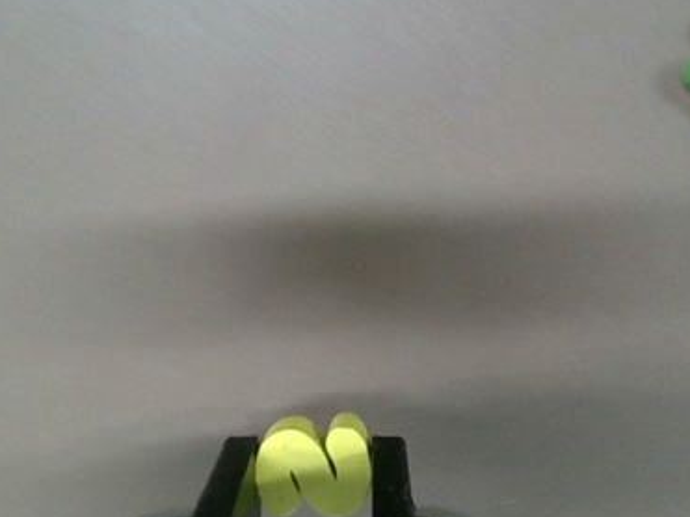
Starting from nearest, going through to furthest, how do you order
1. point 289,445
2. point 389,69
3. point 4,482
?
point 289,445 → point 389,69 → point 4,482

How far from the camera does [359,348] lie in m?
0.187

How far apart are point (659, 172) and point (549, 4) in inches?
1.96

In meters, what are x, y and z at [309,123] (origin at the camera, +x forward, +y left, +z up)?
(0.174, 0.009, 0.033)

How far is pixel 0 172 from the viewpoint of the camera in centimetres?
17.6

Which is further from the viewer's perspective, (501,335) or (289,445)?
(501,335)

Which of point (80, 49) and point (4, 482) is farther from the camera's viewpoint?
point (4, 482)

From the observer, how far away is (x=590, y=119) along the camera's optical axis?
174mm

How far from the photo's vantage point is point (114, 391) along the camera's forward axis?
189 mm

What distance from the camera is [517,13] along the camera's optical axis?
168mm

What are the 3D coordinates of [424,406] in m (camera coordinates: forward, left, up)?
(0.190, -0.021, -0.038)

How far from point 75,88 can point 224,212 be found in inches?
1.82

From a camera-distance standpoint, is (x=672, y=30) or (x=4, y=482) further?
(x=4, y=482)

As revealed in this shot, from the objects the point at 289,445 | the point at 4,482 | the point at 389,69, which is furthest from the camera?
the point at 4,482

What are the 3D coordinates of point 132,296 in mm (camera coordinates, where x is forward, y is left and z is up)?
(183, 53, -9)

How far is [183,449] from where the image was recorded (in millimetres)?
192

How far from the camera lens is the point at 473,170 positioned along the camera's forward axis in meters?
0.176

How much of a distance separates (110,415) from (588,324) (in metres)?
0.125

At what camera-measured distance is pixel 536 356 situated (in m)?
0.187

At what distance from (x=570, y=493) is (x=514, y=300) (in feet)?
0.185

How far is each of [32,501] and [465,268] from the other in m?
0.129

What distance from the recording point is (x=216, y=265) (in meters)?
0.181

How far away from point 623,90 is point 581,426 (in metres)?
0.088
